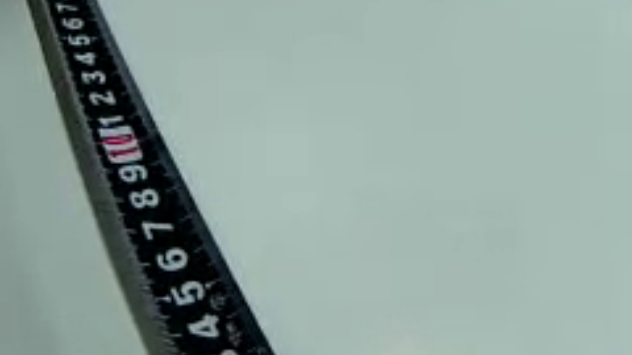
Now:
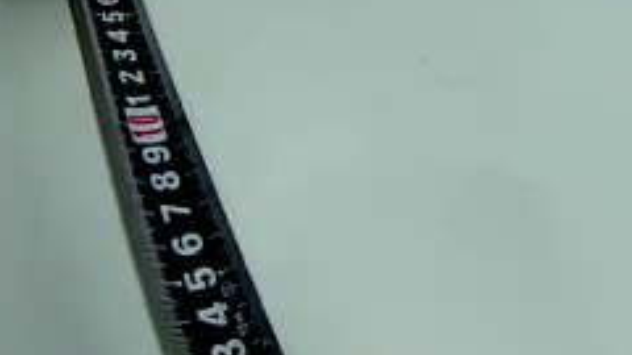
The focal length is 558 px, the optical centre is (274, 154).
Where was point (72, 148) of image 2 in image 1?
[18, 98]
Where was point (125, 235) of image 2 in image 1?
[64, 165]
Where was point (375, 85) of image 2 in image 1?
[290, 32]
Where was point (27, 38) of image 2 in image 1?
out of view
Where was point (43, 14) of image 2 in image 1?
out of view
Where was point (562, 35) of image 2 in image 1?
out of view
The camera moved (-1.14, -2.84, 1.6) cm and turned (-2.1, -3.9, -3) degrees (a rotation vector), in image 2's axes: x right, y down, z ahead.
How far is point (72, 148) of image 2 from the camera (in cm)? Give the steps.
Same point in image 1: (18, 98)
Lens distortion: too large to triangulate
Estimated depth ≈ 16.4 cm
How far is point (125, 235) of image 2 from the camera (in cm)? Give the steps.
Same point in image 1: (64, 165)
Lens distortion: too large to triangulate
Estimated depth ≈ 15.0 cm
